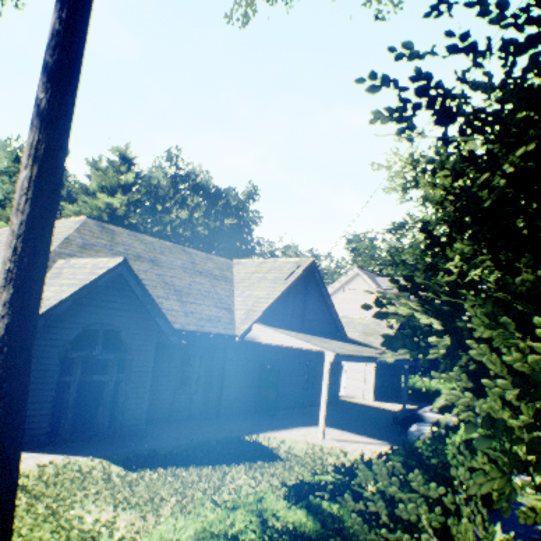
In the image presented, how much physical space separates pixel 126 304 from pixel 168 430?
484 centimetres

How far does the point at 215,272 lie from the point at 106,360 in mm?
10712

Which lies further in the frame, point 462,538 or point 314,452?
point 314,452

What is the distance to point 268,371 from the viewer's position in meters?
20.5

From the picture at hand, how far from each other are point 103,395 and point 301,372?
41.6ft

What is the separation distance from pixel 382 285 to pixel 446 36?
4918 centimetres

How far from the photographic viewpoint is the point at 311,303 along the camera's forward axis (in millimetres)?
24553

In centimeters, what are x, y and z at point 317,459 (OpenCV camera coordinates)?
(138, 587, 1399)

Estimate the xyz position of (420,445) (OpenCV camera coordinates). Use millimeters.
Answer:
(2821, 3365, 8852)

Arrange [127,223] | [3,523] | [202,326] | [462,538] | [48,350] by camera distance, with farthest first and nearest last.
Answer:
1. [127,223]
2. [202,326]
3. [48,350]
4. [3,523]
5. [462,538]

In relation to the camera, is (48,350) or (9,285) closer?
(9,285)

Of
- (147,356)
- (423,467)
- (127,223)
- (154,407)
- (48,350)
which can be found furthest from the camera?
(127,223)

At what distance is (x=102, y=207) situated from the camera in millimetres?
51307

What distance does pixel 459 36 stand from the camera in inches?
150

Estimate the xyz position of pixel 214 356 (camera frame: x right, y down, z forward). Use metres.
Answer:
(-2.41, 3.58, 18.31)

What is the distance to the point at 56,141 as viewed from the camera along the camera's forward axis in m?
5.48

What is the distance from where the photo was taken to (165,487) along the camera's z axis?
961 centimetres

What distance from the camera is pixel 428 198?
15.6ft

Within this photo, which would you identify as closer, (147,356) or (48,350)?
(48,350)

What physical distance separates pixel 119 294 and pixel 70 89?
848 cm

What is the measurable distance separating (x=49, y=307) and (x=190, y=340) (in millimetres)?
7061

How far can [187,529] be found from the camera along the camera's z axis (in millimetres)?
4041

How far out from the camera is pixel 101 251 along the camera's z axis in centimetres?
1730
